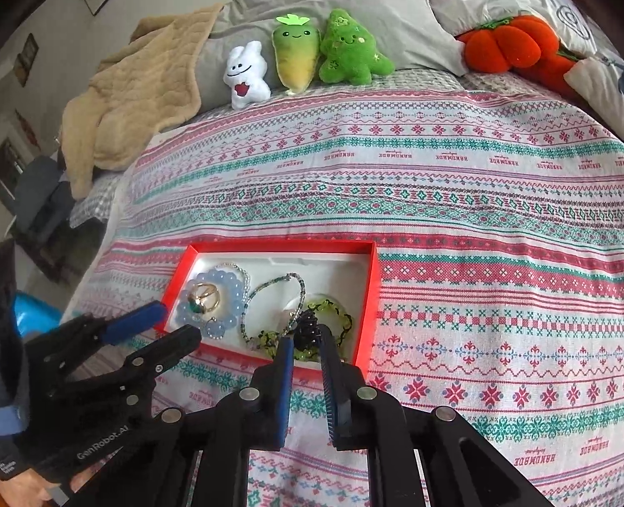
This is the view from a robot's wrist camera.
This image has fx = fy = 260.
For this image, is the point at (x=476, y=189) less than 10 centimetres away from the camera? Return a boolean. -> False
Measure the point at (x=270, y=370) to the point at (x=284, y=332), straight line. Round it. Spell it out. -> Seven centimetres
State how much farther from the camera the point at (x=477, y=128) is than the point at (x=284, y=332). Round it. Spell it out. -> Eleven centimetres
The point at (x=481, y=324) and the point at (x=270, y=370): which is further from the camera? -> The point at (x=481, y=324)
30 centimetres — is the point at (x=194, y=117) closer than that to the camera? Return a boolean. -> False
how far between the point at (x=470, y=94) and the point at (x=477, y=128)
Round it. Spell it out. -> Ten centimetres
